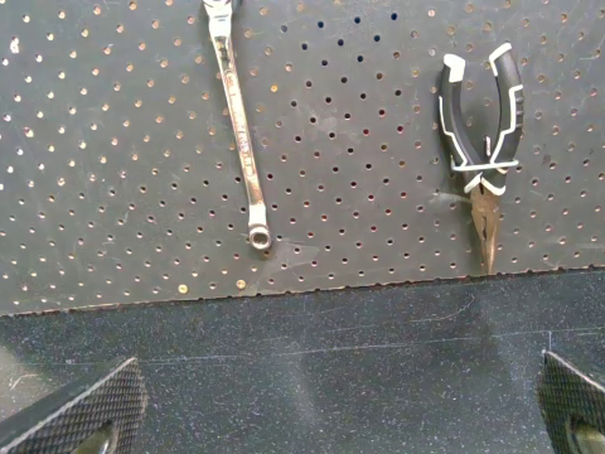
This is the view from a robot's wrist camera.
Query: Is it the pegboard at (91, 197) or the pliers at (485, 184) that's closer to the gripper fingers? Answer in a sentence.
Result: Among the pegboard and the pliers at (485, 184), the end effector's fingertips are closer to the pliers.
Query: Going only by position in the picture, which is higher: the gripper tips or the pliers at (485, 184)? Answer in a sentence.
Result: The pliers at (485, 184) is higher in the picture.
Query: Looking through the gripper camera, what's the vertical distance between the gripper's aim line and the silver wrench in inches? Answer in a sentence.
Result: In the wrist camera image, the vertical offset of the silver wrench from the gripper's pointing line is 3.0 inches up.
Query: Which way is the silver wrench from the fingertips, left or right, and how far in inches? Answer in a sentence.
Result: The off-center distance of the silver wrench from the gripper centerline is 3.5 inches to the left.
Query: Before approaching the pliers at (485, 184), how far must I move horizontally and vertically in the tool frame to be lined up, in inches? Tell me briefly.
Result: You'd move 3.9 inches to the right and 1.2 inches down.
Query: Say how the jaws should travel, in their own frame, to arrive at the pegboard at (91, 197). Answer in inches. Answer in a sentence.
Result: Go 8.3 inches to the left, 2.1 inches down and 8.9 inches forward.
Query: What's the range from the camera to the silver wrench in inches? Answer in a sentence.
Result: The z-distance from the camera to the silver wrench is 10.5 inches.
